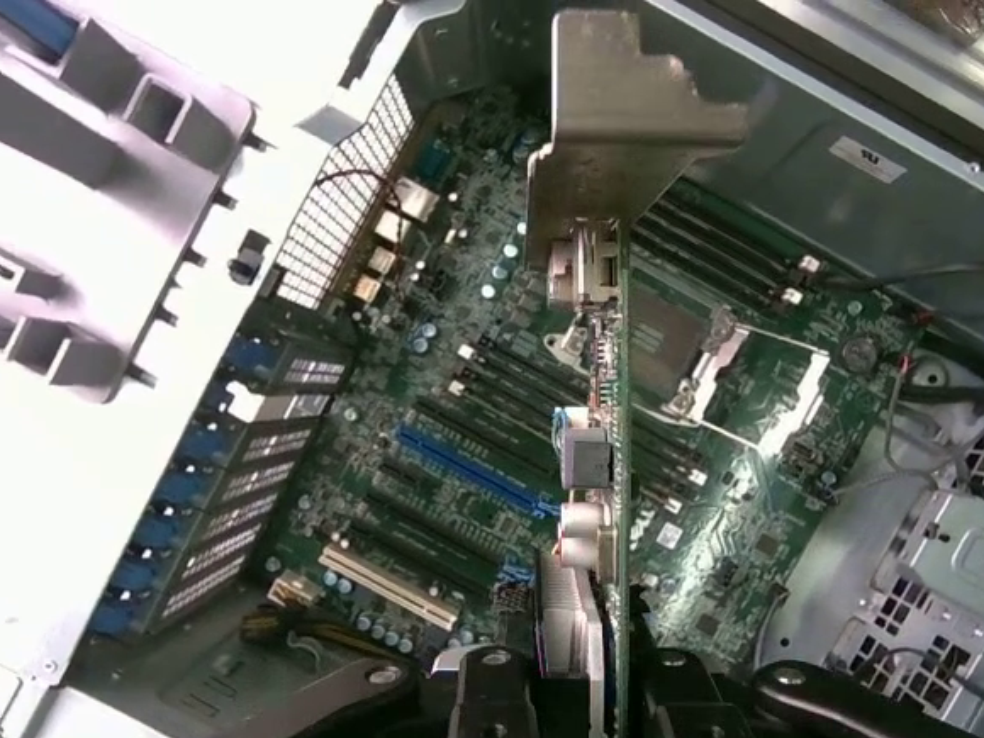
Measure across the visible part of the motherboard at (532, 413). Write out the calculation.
Real span ≈ 30.5 cm
Opposite edges: (333, 310), (802, 553)
Span in pixels = √((802 - 333)² + (553 - 310)²) = 528 px
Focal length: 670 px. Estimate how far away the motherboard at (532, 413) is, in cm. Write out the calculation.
Distance = focal length × real span / span in pixels = 670 × 30.5 / 528 = 38.7 cm
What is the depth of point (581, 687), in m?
0.11
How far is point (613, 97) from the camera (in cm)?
8.3
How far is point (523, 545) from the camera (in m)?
0.39
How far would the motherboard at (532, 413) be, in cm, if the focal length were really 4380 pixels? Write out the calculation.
Distance = focal length × real span / span in pixels = 4380 × 30.5 / 528 = 253.0 cm
